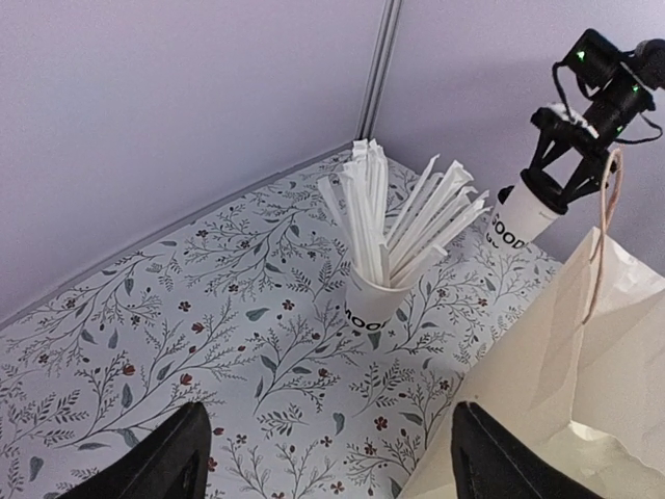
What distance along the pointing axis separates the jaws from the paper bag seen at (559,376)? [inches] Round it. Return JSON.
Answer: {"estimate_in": 2}
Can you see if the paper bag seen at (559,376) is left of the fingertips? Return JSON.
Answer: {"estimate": false}
